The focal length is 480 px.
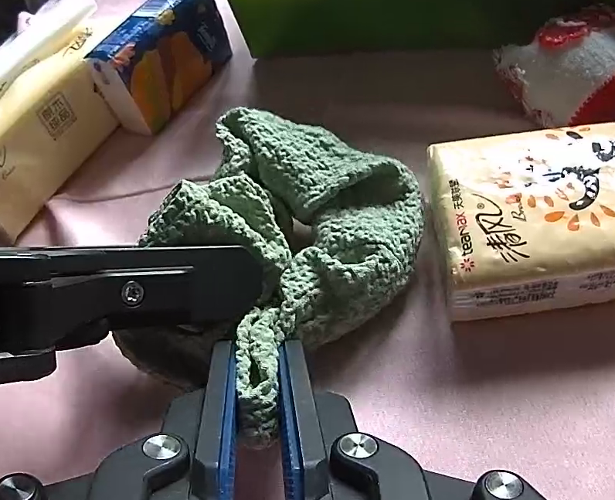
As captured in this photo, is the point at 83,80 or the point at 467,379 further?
the point at 83,80

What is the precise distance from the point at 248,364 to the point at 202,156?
11.7 centimetres

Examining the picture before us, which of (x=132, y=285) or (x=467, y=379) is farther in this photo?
(x=467, y=379)

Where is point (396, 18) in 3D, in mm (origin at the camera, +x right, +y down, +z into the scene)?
(43, -104, 197)

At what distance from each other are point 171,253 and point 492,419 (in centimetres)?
9.1

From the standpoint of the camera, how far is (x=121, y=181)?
0.21 metres

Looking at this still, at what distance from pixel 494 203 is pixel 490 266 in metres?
0.02

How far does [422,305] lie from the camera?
0.446 feet

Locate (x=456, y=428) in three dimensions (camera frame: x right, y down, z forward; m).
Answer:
(0.039, 0.046, 0.113)

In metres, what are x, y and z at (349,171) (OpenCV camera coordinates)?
(0.013, -0.023, 0.141)

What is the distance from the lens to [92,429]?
13.3 centimetres

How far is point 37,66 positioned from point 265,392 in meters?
0.20

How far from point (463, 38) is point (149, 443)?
0.20 m

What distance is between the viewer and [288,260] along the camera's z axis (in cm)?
12.7

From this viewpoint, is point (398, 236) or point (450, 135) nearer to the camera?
point (398, 236)

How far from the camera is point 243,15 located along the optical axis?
213mm

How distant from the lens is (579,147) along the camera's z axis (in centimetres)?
12.4

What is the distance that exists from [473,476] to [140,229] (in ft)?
0.49

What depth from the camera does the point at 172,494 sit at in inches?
2.75

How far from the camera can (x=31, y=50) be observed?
0.19 meters

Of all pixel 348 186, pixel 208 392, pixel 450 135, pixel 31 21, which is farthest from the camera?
pixel 31 21

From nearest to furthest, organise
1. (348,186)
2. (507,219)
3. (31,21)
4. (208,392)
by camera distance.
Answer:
(208,392)
(507,219)
(348,186)
(31,21)

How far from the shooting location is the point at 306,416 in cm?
8.8
